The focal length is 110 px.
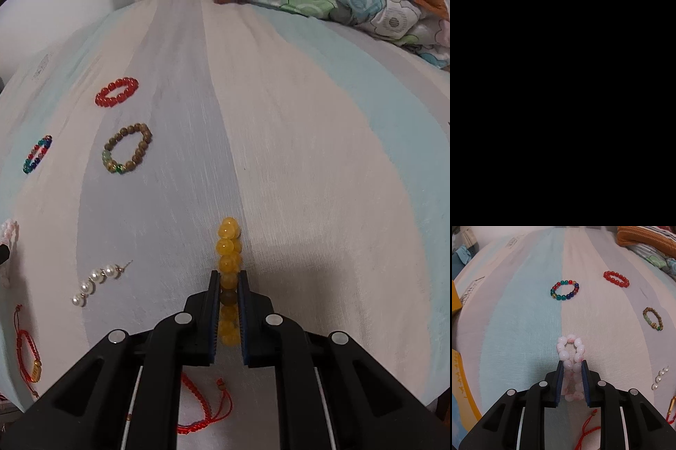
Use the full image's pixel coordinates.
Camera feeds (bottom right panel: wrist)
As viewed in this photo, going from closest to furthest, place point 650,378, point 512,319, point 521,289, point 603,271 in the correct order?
point 650,378 < point 512,319 < point 521,289 < point 603,271

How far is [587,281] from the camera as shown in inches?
8.96

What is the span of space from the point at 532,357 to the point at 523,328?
0.185 feet

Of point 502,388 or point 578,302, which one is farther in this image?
point 578,302

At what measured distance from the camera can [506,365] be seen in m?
0.147

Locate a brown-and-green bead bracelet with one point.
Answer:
(653, 319)

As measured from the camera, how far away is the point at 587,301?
19.7 centimetres

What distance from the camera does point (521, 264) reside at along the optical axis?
0.290 meters

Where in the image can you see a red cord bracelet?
[585, 433]

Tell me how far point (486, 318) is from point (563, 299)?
0.179m

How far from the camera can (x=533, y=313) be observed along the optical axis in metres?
0.187

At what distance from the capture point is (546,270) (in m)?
0.256

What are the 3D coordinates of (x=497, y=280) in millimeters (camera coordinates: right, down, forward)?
(-217, -184, 257)

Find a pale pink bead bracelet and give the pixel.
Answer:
[563, 346]

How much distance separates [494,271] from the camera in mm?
302

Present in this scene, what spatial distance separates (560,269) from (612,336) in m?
0.232

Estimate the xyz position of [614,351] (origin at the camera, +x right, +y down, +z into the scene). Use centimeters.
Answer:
(7.8, 2.2, 15.1)

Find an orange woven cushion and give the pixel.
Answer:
[659, 241]

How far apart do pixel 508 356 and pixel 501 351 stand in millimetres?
18

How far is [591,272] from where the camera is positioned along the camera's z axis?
24.8cm

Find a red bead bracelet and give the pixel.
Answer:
(616, 278)

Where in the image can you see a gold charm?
(672, 405)

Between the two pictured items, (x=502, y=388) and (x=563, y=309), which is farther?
(x=563, y=309)
